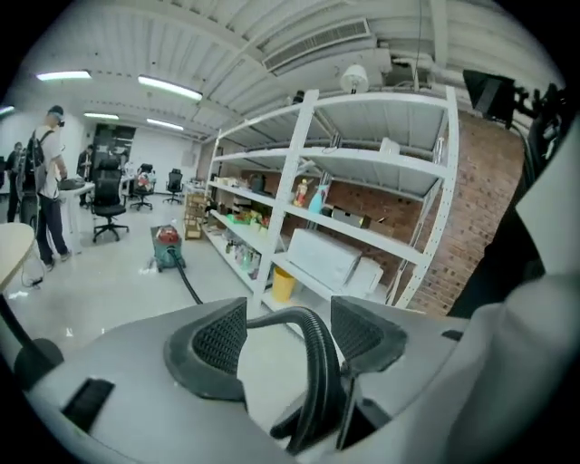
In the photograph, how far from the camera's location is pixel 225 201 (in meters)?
3.15

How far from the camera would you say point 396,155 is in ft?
1.85

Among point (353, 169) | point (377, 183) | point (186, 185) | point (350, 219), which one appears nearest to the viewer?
point (350, 219)

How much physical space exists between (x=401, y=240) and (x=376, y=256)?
28.0 centimetres

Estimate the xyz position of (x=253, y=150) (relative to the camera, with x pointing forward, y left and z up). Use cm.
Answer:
(239.8, 75.7, 157.5)

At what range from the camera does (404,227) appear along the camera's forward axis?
3.444 feet

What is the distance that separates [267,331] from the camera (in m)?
1.04

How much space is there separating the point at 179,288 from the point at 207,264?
0.58 m

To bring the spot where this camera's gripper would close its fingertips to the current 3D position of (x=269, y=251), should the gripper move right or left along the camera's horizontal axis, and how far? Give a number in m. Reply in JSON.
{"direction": "left", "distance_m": 0.201}

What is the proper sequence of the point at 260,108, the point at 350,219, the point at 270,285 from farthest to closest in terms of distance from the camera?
the point at 260,108 → the point at 270,285 → the point at 350,219

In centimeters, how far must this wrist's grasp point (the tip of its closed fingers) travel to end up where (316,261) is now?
82.2

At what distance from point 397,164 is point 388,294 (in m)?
1.02

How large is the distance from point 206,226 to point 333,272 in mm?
2498

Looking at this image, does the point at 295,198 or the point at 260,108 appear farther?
the point at 260,108

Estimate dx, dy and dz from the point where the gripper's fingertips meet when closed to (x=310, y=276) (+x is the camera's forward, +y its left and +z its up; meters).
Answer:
(0.829, -0.120, -0.267)

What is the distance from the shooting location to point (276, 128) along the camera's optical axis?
4.835 ft

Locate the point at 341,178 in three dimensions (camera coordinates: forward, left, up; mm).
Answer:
(1367, -523, 573)

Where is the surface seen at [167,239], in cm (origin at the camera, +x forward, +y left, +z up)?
(120.7, 137.7, -8.9)

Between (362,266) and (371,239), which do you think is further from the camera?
(362,266)

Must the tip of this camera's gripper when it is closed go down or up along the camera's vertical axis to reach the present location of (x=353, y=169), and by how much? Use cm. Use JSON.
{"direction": "up", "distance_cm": 52.5}

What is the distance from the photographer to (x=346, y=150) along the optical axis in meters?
0.74

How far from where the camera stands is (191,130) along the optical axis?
3.91m

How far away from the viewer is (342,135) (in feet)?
4.11

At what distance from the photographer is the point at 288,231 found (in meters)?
1.92

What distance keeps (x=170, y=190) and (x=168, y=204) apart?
519 mm

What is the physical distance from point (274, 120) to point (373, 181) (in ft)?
4.06

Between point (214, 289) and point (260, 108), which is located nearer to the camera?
point (214, 289)
